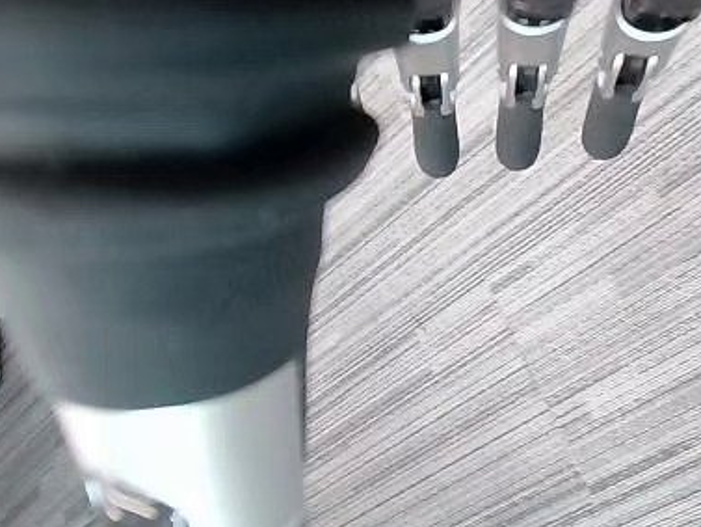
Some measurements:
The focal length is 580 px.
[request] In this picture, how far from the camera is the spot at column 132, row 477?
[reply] 8.7 cm.
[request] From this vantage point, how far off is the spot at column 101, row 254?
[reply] Close to 6.5 cm.
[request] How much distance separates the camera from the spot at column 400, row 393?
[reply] That's 76.5 cm.
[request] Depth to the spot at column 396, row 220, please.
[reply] It's about 83.0 cm away.
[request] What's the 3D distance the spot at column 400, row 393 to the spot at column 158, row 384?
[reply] Around 71.1 cm, point to point.
